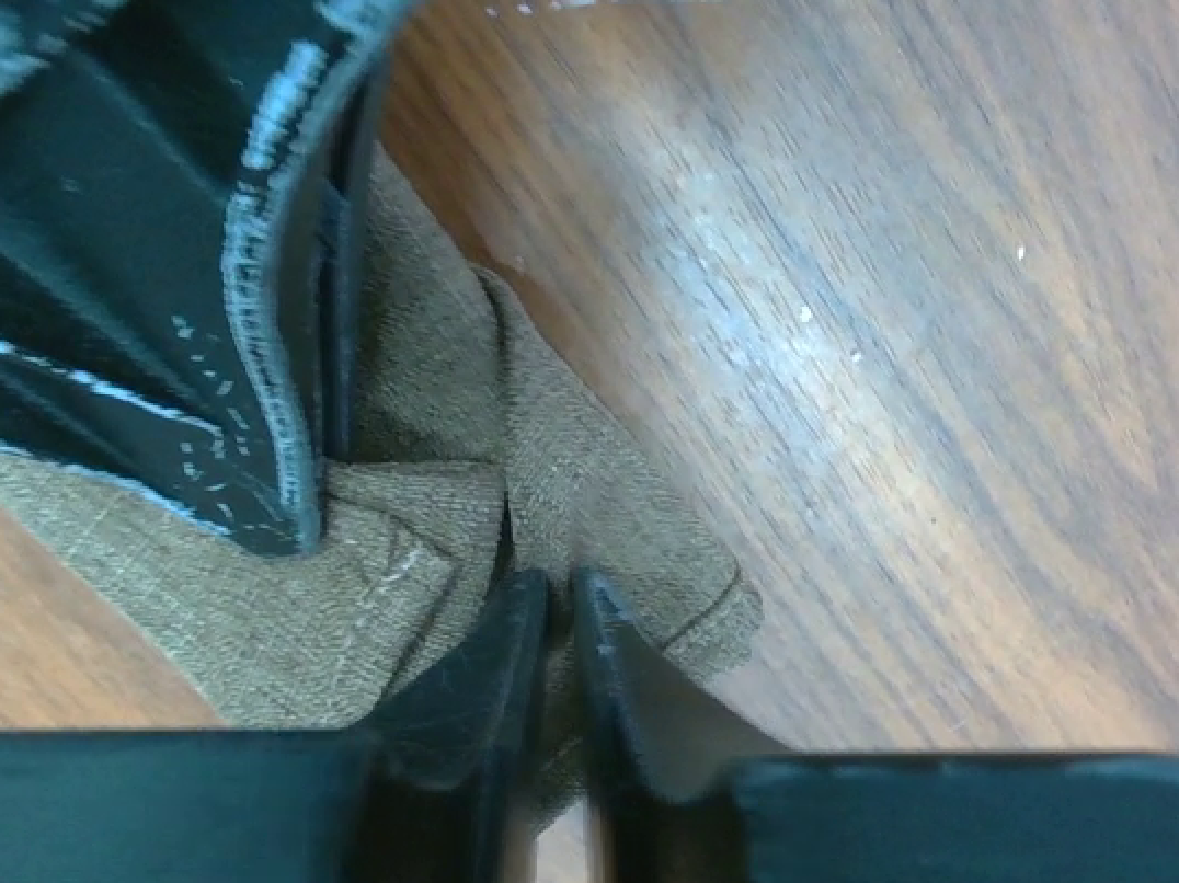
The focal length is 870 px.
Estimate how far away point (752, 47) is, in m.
0.138
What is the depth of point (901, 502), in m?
0.159
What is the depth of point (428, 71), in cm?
13.9
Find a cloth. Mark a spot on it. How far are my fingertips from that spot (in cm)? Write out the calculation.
Where the fingertips would meet: pixel (557, 591), depth ≈ 14.9 cm
Cloth: pixel (491, 463), depth ≈ 14.6 cm
Forward = object depth - fingertip depth = 14.6 - 14.9 = -0.3 cm
Right of the fingertips ≈ -1.1 cm
Down from the fingertips ≈ -2.2 cm
Distance = √(forward² + right² + down²) = √((-0.3)² + (-1.1)² + (-2.2)²) = 2.5 cm
